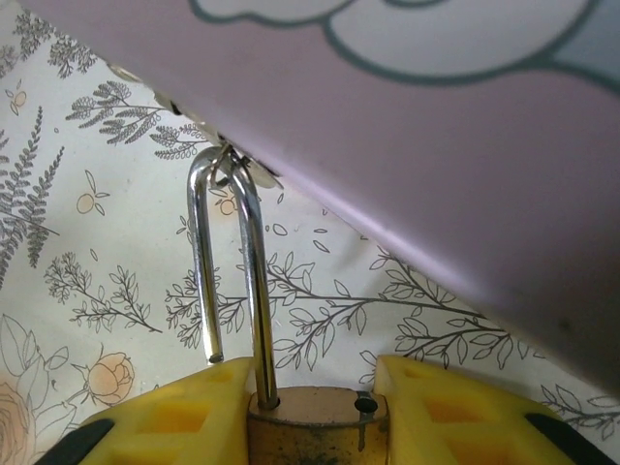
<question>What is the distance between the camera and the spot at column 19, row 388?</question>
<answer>5.3 in</answer>
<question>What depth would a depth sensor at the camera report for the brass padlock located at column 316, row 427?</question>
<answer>2.9 in</answer>
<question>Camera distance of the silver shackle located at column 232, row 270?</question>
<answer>4.5 in</answer>
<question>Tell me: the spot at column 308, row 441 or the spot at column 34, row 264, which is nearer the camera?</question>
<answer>The spot at column 308, row 441</answer>
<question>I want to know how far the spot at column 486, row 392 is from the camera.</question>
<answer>2.8 in</answer>
